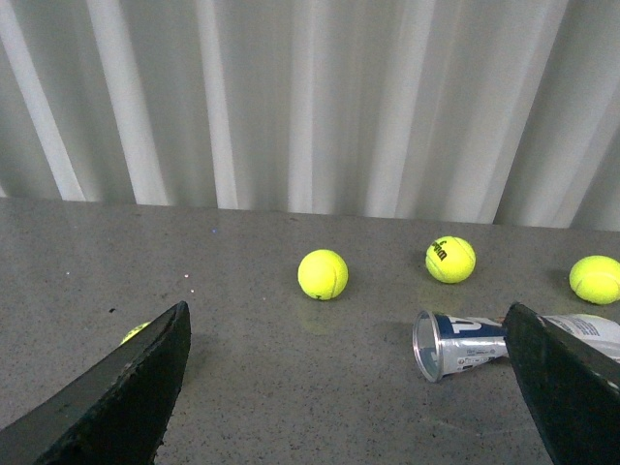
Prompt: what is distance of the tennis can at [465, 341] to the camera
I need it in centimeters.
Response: approximately 38.6 centimeters

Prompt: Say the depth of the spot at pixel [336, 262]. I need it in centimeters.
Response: approximately 50.9 centimeters

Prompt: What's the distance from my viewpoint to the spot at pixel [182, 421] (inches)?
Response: approximately 14.6 inches

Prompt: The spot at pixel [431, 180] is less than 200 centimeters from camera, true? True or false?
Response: true

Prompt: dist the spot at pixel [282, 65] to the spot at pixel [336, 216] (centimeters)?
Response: approximately 28.5 centimeters

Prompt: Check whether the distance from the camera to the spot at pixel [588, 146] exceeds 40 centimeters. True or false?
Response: true

